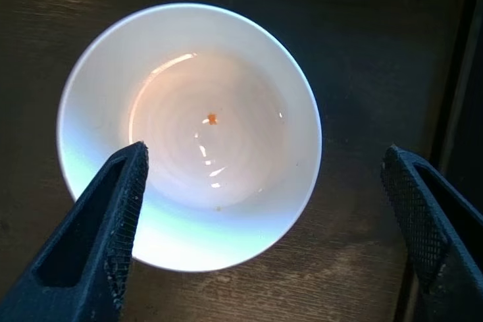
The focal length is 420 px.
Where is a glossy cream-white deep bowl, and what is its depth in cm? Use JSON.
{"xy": [187, 84], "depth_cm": 22.9}
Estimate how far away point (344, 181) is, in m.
0.233
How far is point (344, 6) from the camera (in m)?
0.219
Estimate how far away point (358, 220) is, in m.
0.236
